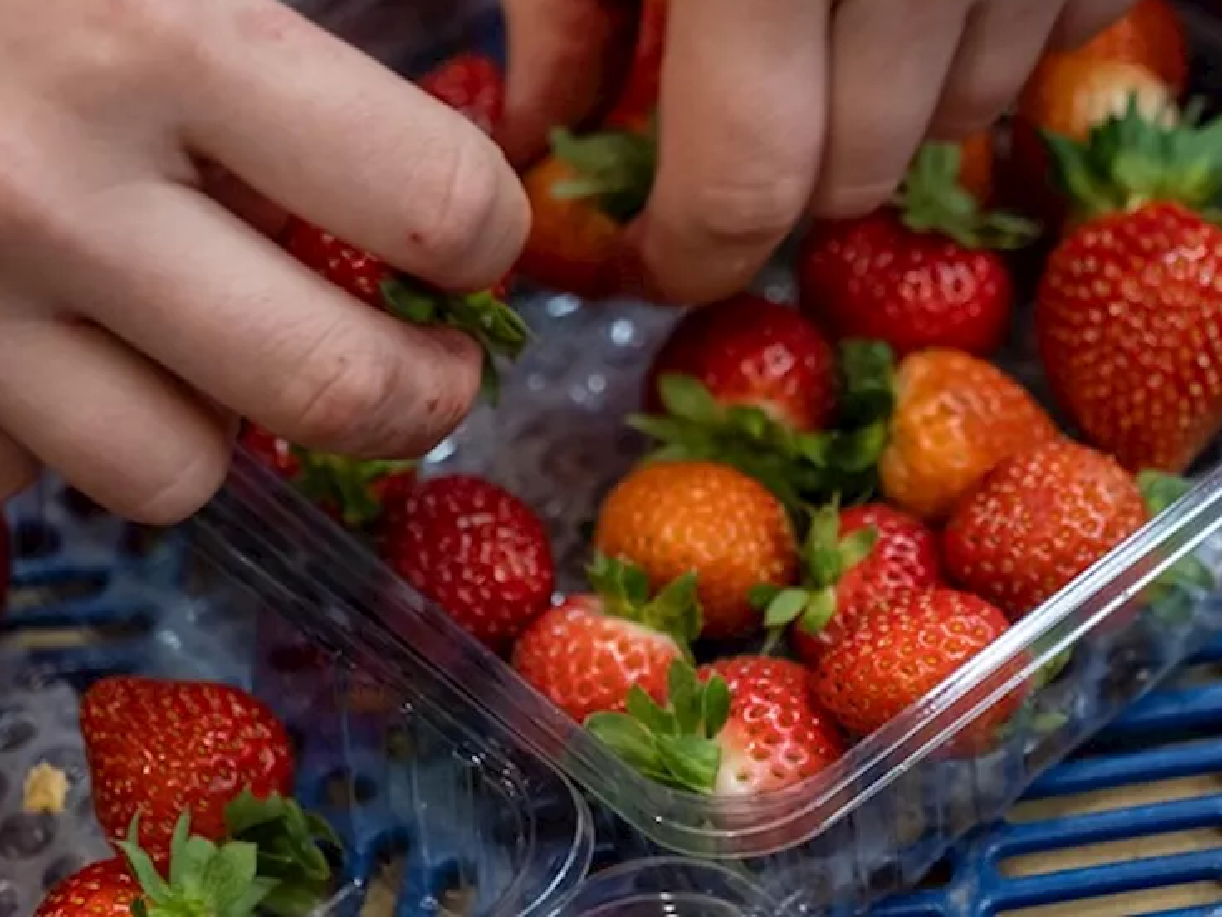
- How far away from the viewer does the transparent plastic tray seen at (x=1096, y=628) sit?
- 48.5 cm
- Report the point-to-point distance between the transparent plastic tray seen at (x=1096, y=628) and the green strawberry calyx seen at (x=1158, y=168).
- 7.0 cm
